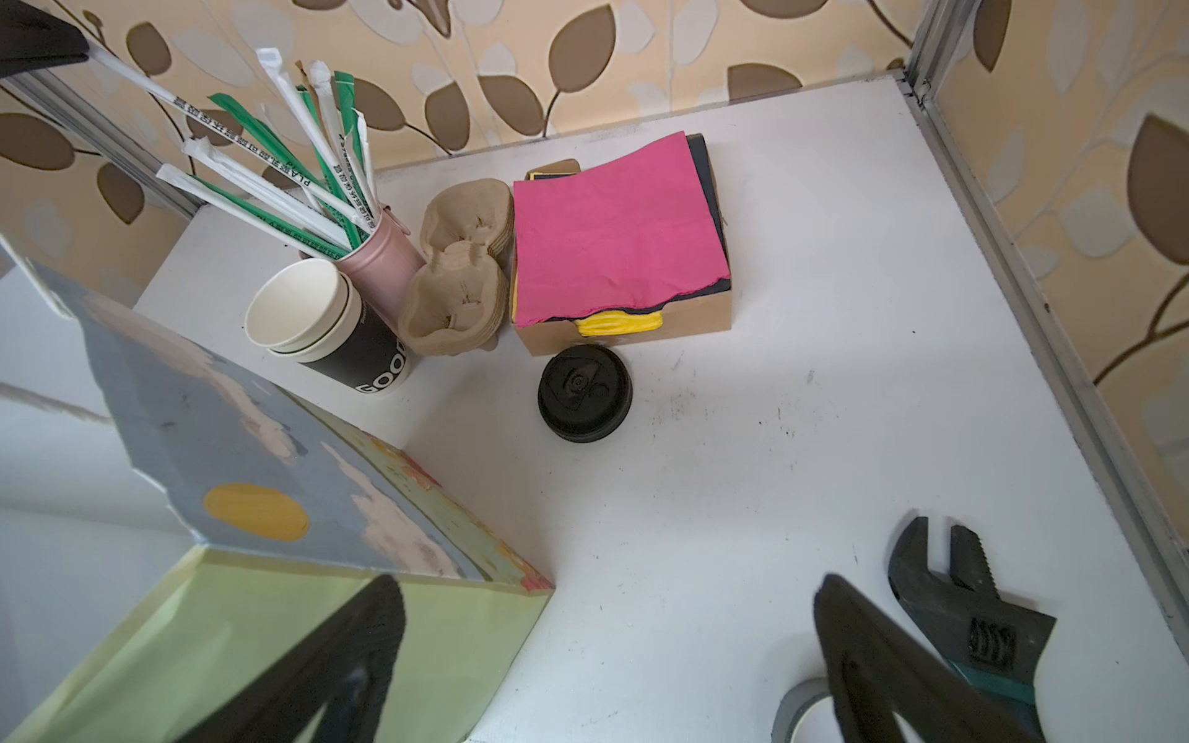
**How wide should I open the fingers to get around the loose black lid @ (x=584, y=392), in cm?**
roughly 8 centimetres

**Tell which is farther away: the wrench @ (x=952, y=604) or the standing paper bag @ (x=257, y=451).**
Farther: the wrench

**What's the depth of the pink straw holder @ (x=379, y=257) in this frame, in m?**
0.41 metres or so.

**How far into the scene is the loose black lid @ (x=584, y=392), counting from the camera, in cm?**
38 centimetres, roughly.

